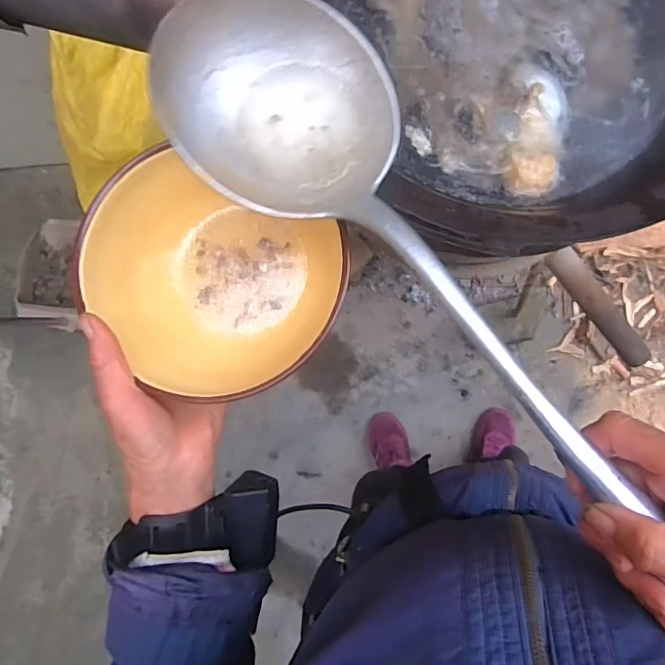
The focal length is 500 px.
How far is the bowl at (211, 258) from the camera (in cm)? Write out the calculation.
Edges: (80, 226), (324, 338)
Real span ~ 19.4 cm
Span in pixels = sqrt((324 - 80)**2 + (338 - 226)**2) = 268 px
Depth = focal length * real span / span in pixels = 500 * 19.4 / 268 = 36.2 cm
